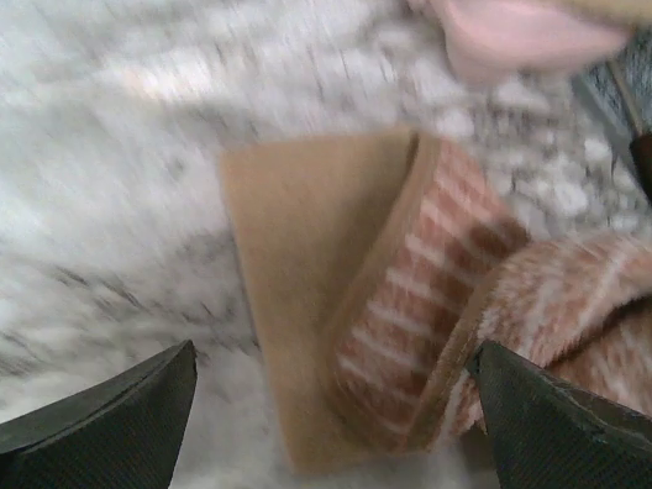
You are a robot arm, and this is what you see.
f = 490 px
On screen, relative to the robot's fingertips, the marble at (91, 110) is higher.
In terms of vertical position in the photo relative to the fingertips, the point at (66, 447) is further down.
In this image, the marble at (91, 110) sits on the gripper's left.
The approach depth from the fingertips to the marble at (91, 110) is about 13.9 cm.
